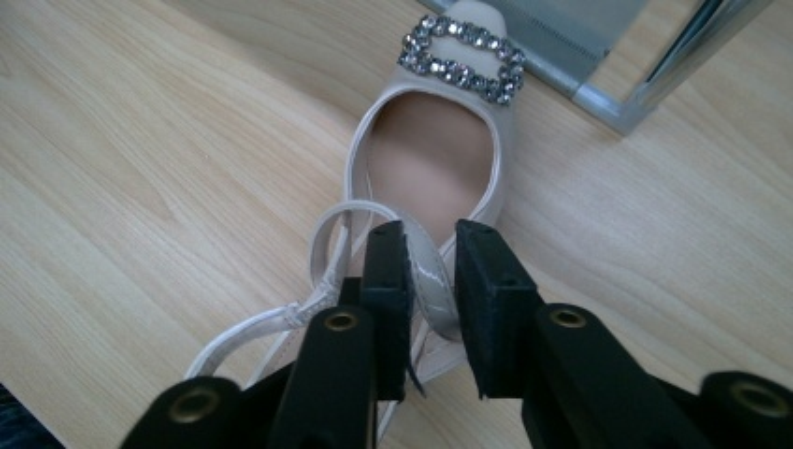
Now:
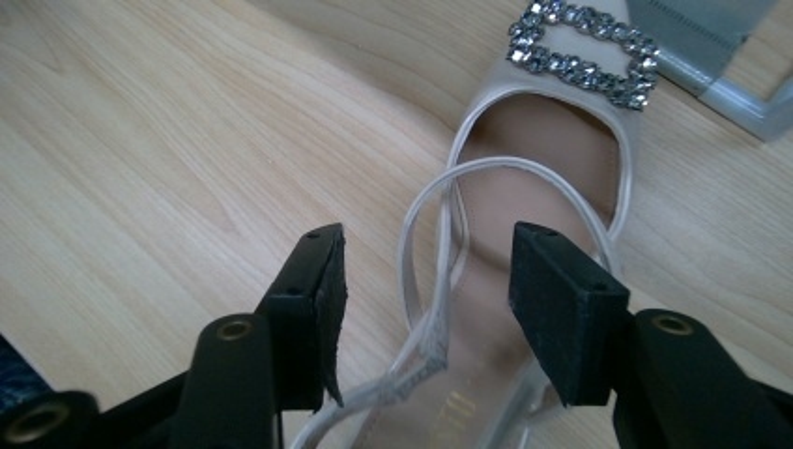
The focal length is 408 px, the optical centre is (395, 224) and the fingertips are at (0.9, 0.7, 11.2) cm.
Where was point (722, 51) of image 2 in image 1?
[589, 62]
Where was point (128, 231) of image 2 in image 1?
[71, 221]
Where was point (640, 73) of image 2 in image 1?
[509, 76]
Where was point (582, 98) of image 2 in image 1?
[459, 95]
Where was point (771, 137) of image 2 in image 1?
[628, 132]
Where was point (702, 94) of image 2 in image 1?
[573, 96]
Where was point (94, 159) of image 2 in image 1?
[40, 156]
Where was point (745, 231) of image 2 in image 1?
[611, 209]
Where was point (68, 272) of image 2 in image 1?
[10, 260]
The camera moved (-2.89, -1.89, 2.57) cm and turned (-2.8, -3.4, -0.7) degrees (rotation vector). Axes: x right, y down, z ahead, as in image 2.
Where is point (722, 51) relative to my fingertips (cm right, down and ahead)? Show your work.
Match in image 1: (589, 62)
Lens distortion: small
With the camera's turn undone = (589, 62) rotated by (2.8, 3.4, 0.7) degrees = (626, 36)
Disparity in x = 626 - 722 = -96 px
Pixels from centre = 626 - 395 = 231 px
Depth = (focal length · move right - pixels from centre · move ahead) / disparity = (408 · (-2.89) - 231 · 2.57) / (-96) = (-1179.12 - 593.67) / (-96) = -1772.79 / (-96) = 18.5 cm
Right of the camera ≈ 15.0 cm
Down from the camera ≈ -7.9 cm
Offset = (right, down, depth) - fingertips = (15.0, -7.9, 18.5) - (0.9, 0.7, 11.2) = (14.1, -8.6, 7.3) cm
Would the fingertips close on that exact spot? no
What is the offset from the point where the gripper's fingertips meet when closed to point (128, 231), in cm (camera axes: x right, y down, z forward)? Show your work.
Match in image 1: (71, 221)
Lens distortion: small
With the camera's turn undone = (71, 221) rotated by (2.8, 3.4, 0.7) degrees = (108, 198)
Disparity in y = 198 - 231 = -33 px
Pixels from centre = 198 - 224 = -26 px
Depth = (focal length · move down - pixels from centre · move ahead) / disparity = (408 · (-1.89) - (-26) · 2.57) / (-33) = (-771.12 - (-66.82)) / (-33) = -704.3 / (-33) = 21.3 cm
Right of the camera ≈ -14.1 cm
Down from the camera ≈ 0.4 cm
Offset = (right, down, depth) - fingertips = (-14.1, 0.4, 21.3) - (0.9, 0.7, 11.2) = (-15.0, -0.3, 10.1) cm
Would the fingertips close on that exact spot? no
